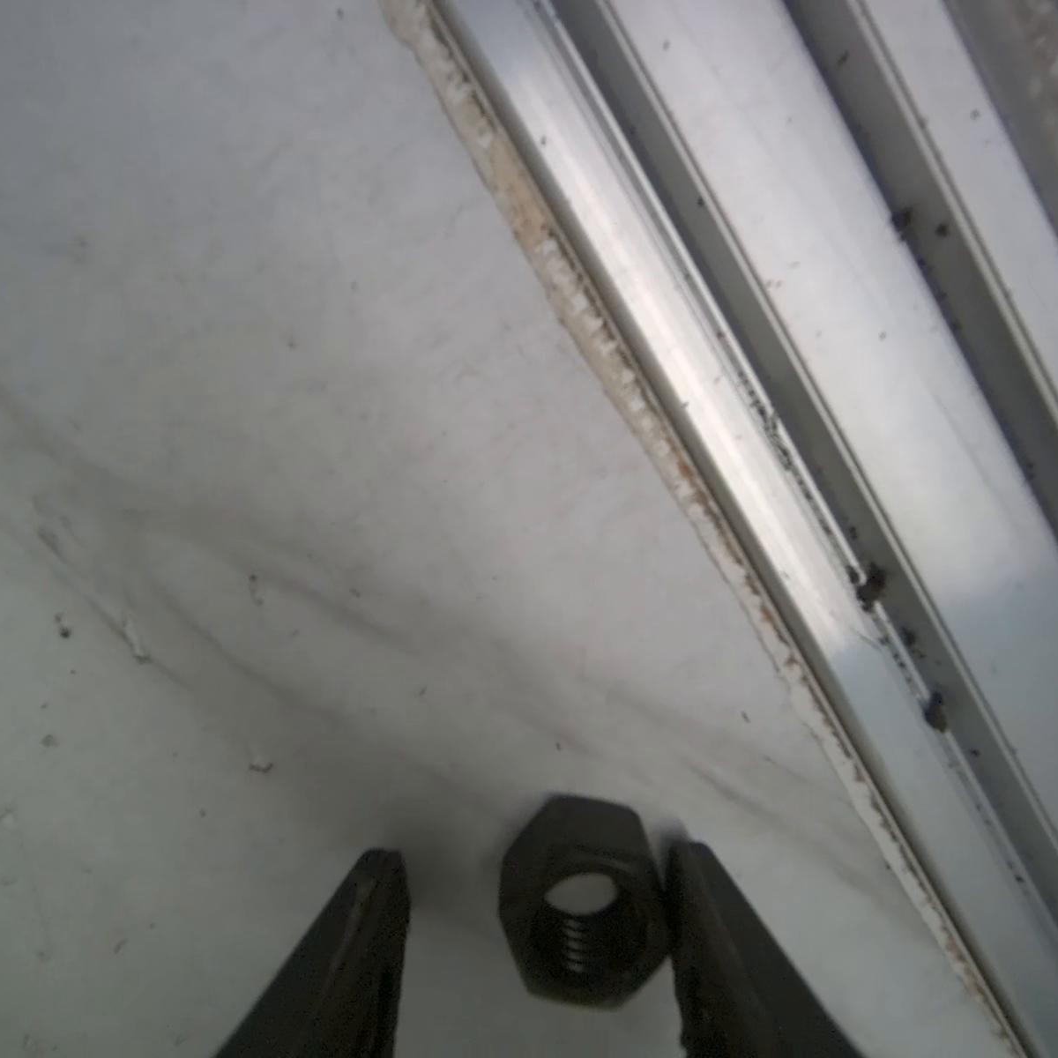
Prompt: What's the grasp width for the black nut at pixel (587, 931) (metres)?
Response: approximately 0.023 m

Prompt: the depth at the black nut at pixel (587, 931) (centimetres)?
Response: approximately 8.9 cm

